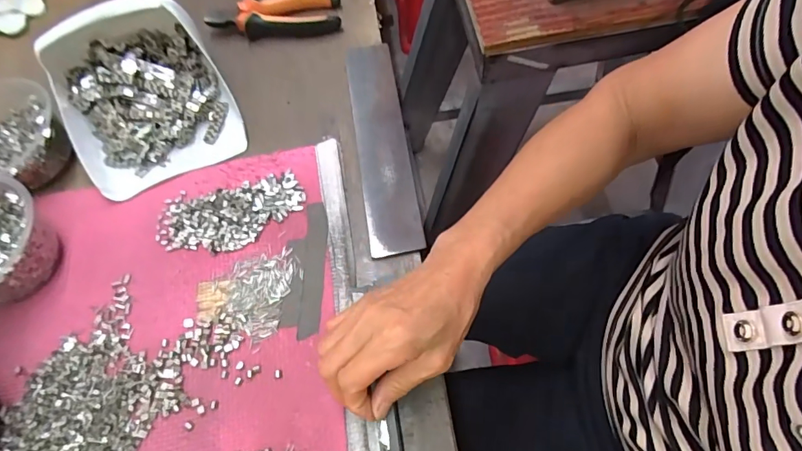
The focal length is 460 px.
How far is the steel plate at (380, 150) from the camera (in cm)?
45.2
